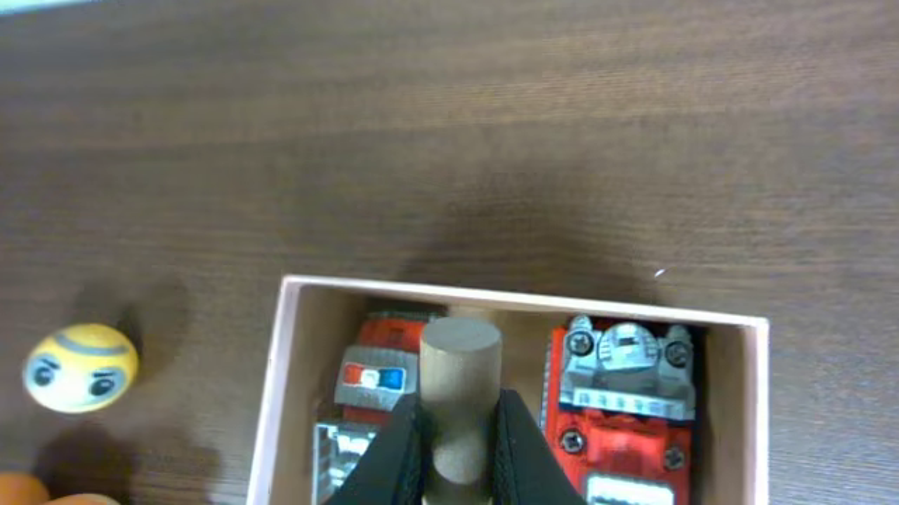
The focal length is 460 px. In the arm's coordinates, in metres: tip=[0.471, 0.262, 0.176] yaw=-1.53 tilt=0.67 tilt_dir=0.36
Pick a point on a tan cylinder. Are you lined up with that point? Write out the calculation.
Tan cylinder: at (461, 372)
Going straight down, the gripper lands at: (444, 417)
Gap right in the picture: about 0.006 m
Gap up in the picture: about 0.010 m
Picture right, in the arm's axes = (cos(yaw), sin(yaw)) = (cos(-1.53), sin(-1.53)) = (0.041, -0.999)
Picture up, in the arm's axes = (-sin(yaw), cos(yaw)) = (0.999, 0.041)
Move = gap right * picture right + gap up * picture up = 0.006 * (0.041, -0.999) + 0.010 * (0.999, 0.041) = (0.010, -0.006) m
Target = tip + move = (0.471, 0.262) + (0.010, -0.006) = (0.481, 0.256) m
Length of the move = sqrt(0.010^2 + (-0.006)^2) = 0.012 m
Lined up (within 0.02 m)? 0.012 < 0.02, so yes
